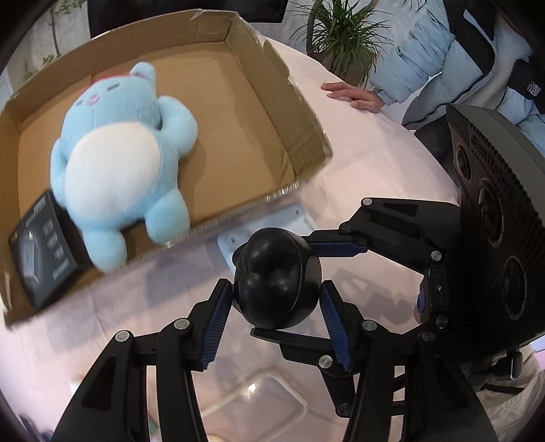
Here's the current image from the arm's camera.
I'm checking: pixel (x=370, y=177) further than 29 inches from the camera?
no
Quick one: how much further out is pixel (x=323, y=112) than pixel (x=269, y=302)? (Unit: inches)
Approximately 11.4 inches.
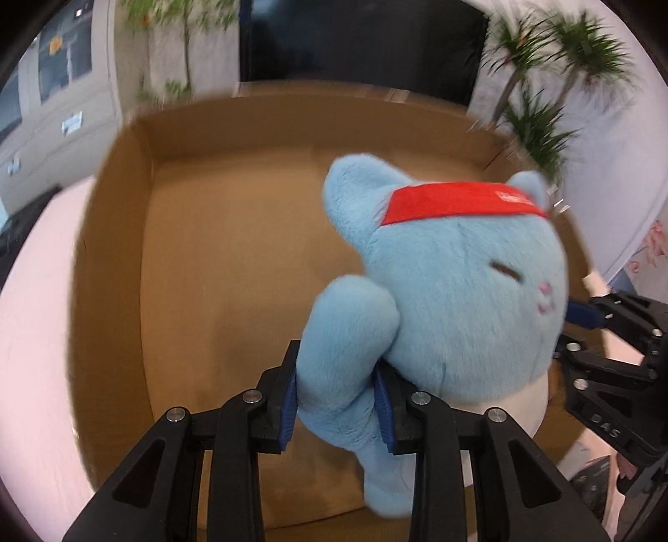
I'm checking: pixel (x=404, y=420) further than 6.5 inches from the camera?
no
